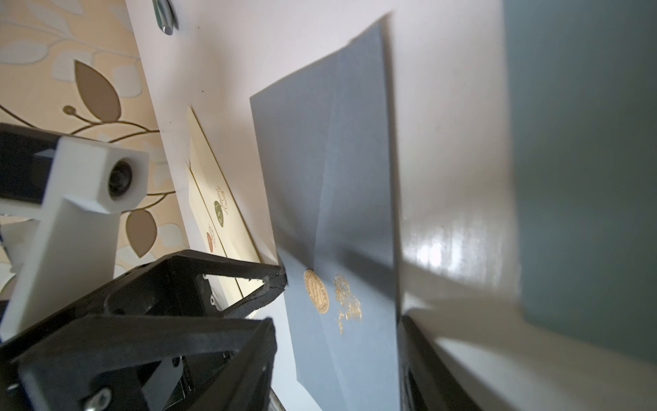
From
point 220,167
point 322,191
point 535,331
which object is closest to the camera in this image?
point 535,331

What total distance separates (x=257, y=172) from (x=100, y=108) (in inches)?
22.97

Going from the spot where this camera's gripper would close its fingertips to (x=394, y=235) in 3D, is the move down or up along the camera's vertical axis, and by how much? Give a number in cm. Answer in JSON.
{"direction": "up", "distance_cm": 3.9}

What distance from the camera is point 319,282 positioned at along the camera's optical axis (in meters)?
0.134

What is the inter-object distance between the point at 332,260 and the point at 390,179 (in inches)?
2.21

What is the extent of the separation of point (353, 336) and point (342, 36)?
0.128 metres

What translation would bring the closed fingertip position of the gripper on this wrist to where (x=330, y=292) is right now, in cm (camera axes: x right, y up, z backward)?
(-0.2, 0.3, -3.4)

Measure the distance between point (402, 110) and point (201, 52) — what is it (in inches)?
7.58

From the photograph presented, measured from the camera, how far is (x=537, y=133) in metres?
0.051

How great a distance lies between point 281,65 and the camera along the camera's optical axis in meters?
0.109

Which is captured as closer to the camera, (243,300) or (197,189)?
(243,300)

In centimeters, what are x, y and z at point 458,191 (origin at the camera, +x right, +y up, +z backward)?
(3.6, 0.3, -6.6)

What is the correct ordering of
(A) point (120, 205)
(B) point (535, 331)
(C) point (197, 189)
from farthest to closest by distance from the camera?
(C) point (197, 189)
(A) point (120, 205)
(B) point (535, 331)

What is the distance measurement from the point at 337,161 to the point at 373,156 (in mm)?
19

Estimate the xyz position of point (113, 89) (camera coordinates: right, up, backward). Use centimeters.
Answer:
(-48.3, 22.8, -50.3)

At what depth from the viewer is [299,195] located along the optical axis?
126 mm

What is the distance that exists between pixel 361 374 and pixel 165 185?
0.662m

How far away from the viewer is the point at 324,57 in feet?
0.293

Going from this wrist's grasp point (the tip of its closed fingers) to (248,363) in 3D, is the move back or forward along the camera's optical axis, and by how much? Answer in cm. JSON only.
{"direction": "back", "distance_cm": 2.4}

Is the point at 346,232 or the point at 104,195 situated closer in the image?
the point at 346,232

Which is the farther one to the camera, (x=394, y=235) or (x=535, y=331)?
(x=394, y=235)

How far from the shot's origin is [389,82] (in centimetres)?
7.2

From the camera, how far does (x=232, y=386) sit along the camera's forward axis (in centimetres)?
6.3

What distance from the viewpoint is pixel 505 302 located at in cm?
6.5

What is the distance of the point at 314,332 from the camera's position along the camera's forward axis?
156 mm

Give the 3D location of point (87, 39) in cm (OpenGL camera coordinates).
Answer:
(-50.2, 30.6, -46.8)

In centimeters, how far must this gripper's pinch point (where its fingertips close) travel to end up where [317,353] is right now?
8.3
